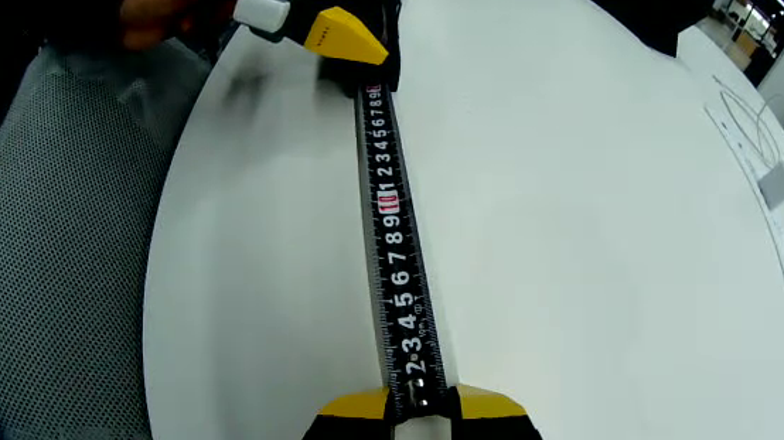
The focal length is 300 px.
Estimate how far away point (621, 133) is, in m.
0.183
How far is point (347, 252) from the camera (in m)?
0.151
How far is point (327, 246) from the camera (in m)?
0.153
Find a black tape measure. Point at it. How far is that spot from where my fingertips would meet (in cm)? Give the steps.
Where the fingertips would meet: at (423, 384), depth ~ 12.5 cm
Black tape measure: at (404, 310), depth ~ 12.5 cm
Ahead = object depth - fingertip depth = 12.5 - 12.5 = 0.0 cm
Right of the fingertips ~ -0.8 cm
Down from the fingertips ~ -3.5 cm
Distance = sqrt(ahead**2 + right**2 + down**2) = sqrt(0.0**2 + (-0.8)**2 + (-3.5)**2) = 3.6 cm
